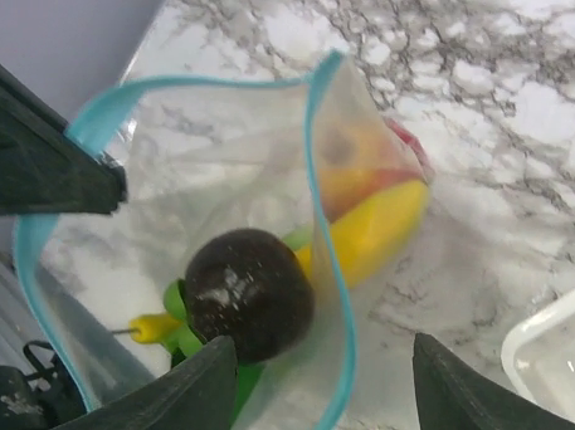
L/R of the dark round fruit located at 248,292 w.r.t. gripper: left
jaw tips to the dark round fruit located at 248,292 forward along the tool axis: 5 cm
